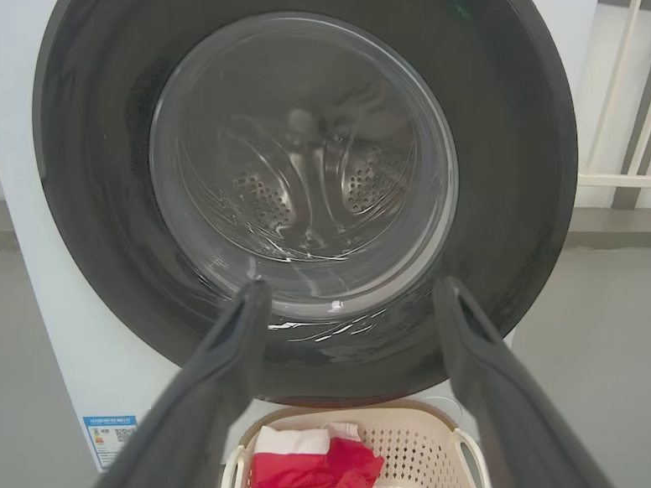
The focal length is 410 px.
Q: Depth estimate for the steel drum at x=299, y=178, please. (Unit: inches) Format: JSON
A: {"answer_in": 18.6}
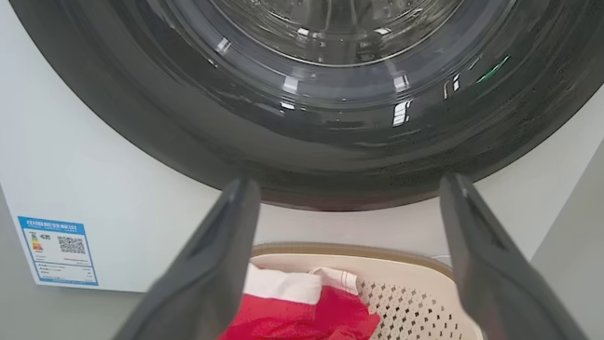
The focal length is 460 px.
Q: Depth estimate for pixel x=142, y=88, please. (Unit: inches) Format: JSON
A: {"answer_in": 15.3}
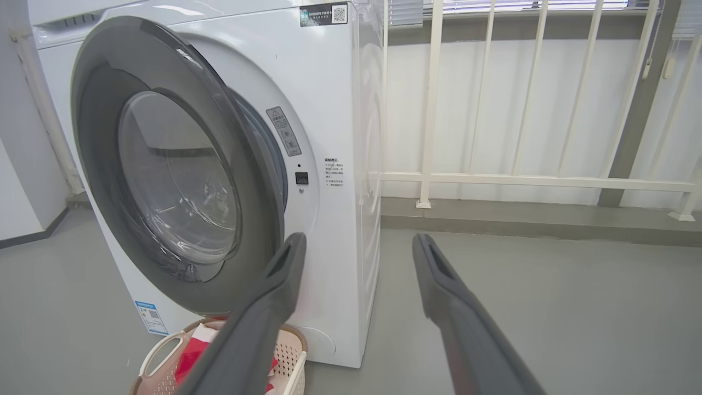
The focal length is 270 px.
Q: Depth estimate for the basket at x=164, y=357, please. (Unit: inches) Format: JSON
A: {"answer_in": 21.3}
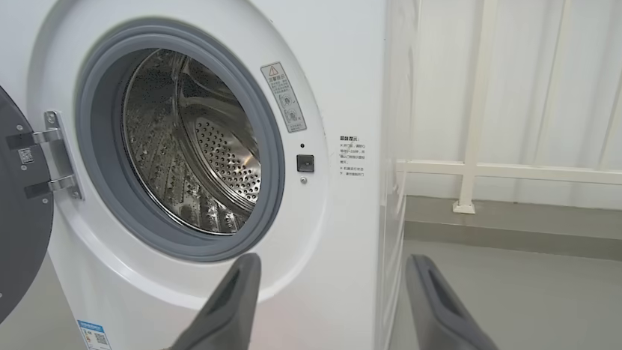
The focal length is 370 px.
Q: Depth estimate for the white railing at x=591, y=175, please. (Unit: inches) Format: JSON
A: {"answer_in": 46.4}
